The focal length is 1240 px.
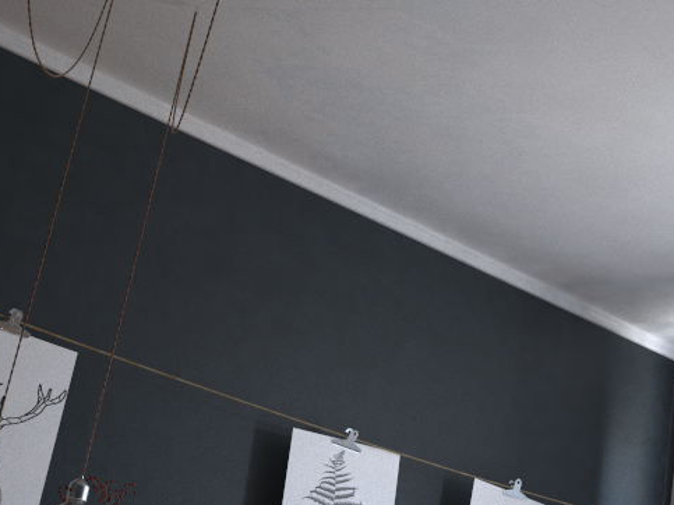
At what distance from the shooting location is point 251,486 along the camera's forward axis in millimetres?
4127

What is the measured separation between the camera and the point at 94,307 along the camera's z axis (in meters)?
3.93

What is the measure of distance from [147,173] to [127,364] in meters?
0.65

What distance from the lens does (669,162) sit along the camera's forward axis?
3.97 metres

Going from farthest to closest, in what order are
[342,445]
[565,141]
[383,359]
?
[383,359]
[342,445]
[565,141]

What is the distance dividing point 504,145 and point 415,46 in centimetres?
61

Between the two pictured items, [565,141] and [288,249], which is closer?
[565,141]

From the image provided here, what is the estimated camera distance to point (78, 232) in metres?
3.96

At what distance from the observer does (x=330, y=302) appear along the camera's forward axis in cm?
448

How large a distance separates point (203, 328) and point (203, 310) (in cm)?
6

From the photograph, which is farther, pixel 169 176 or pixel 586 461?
pixel 586 461

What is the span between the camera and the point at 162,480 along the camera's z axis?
12.9 feet

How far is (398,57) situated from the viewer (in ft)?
12.1

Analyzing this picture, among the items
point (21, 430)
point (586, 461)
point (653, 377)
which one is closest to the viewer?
point (21, 430)

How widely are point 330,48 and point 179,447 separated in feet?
4.47

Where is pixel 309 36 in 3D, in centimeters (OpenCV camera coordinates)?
(-8, -63, 366)

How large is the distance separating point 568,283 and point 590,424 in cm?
61

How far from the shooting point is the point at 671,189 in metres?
4.13

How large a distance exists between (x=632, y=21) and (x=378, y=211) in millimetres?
1581

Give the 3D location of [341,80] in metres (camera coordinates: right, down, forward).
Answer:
(0.01, -0.53, 3.86)

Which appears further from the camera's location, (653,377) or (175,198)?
(653,377)

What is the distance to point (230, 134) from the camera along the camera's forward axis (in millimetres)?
4340

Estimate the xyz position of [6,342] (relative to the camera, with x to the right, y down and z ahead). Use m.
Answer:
(-0.97, 0.26, 3.64)
